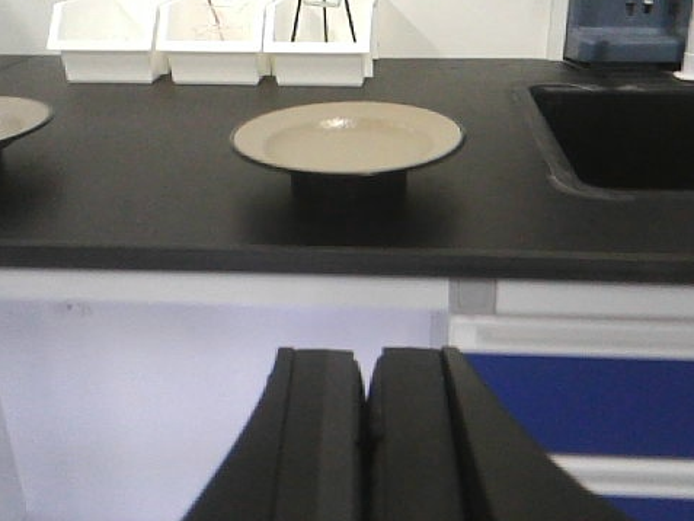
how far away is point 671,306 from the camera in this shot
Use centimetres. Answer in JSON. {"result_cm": 57.9}
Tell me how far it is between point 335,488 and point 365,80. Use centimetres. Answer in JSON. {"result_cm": 104.5}
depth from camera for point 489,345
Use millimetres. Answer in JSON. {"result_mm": 620}
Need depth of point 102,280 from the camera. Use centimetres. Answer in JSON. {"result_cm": 60.5}
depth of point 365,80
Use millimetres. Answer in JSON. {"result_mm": 1087}
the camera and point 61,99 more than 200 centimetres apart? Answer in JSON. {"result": false}
